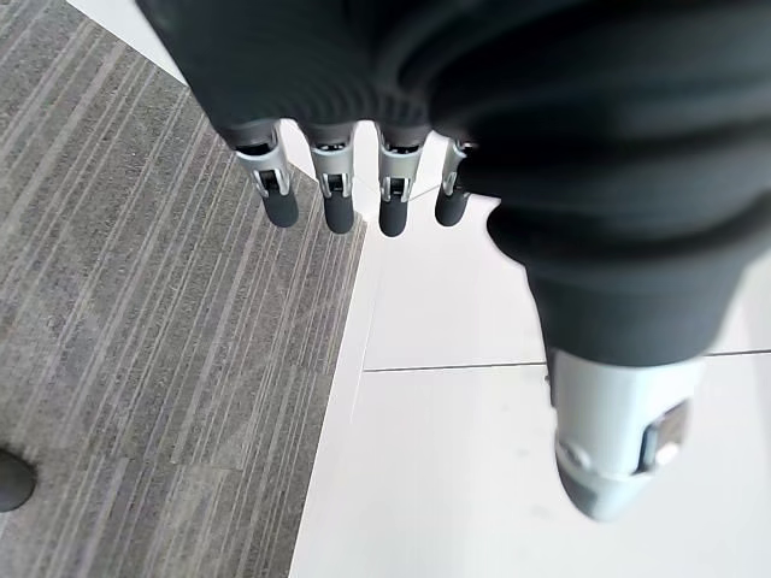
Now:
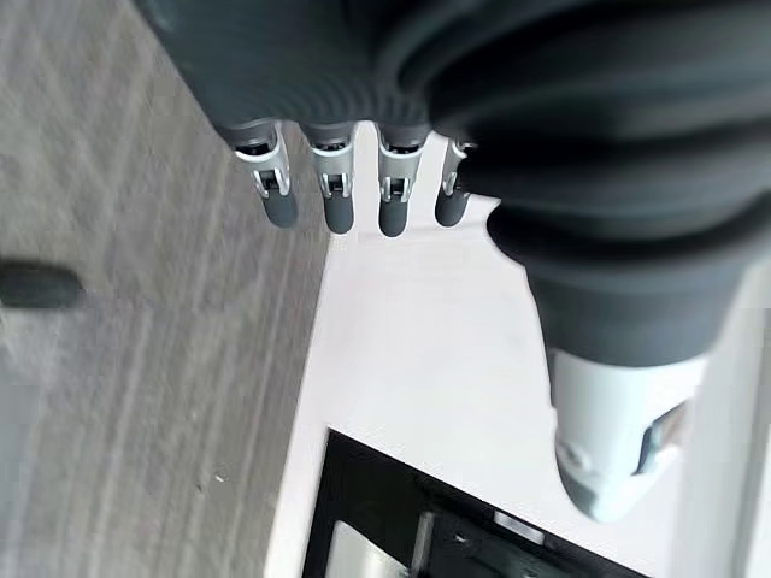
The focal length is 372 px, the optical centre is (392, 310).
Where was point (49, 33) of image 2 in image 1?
[74, 190]
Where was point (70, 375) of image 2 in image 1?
[17, 546]
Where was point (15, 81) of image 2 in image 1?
[29, 231]
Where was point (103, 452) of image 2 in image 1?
out of view
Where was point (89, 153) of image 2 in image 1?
[91, 297]
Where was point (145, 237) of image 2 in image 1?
[133, 379]
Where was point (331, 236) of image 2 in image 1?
[336, 368]
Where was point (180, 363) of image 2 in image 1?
[148, 527]
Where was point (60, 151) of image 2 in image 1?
[62, 295]
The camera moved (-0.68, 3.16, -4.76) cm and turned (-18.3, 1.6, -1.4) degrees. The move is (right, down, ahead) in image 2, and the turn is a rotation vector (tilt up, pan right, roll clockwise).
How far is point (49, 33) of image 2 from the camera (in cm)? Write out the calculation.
Same point in image 1: (74, 190)
Lens distortion: too large to triangulate
Depth ≈ 49.7 cm
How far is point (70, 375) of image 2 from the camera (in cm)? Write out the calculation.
Same point in image 1: (17, 546)
Lens distortion: too large to triangulate
Depth ≈ 55.2 cm
